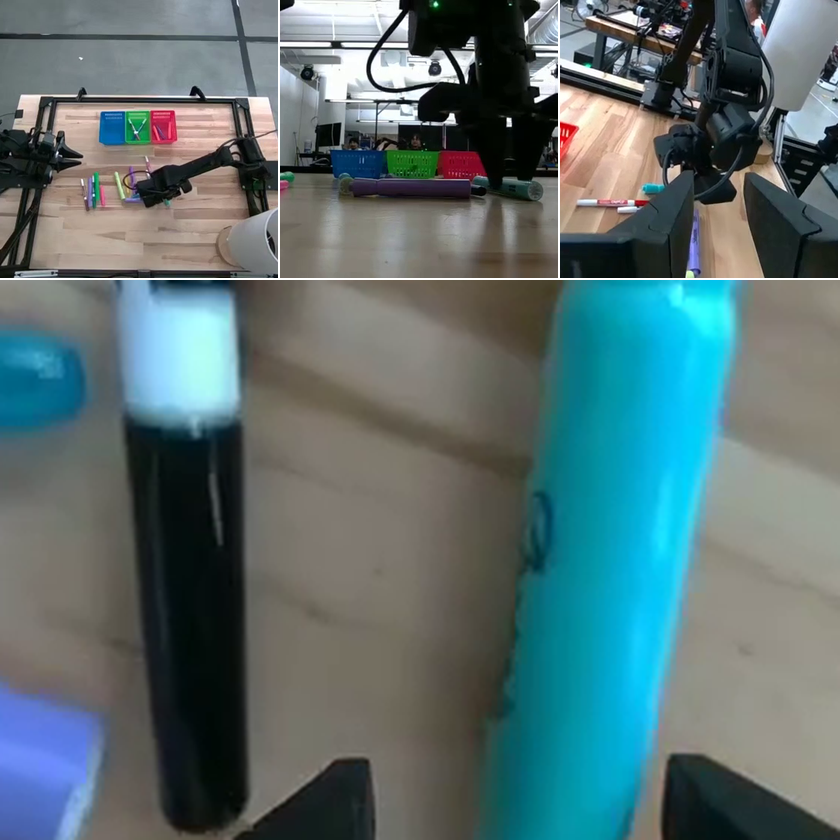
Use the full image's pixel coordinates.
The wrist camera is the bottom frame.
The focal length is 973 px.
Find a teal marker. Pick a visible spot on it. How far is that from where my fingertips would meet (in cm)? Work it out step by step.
Where the fingertips would meet: at (531, 799), depth ~ 10.9 cm
Teal marker: at (585, 600), depth ~ 9.7 cm
Forward = object depth - fingertip depth = 9.7 - 10.9 = -1.2 cm
Right of the fingertips ~ 0.4 cm
Down from the fingertips ~ -2.2 cm
Straight-line distance = sqrt(forward**2 + right**2 + down**2) = sqrt((-1.2)**2 + 0.4**2 + (-2.2)**2) = 2.5 cm
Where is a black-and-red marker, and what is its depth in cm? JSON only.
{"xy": [191, 540], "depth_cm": 9.9}
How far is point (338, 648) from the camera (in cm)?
11.5
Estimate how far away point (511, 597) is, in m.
0.113
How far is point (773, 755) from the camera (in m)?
0.122
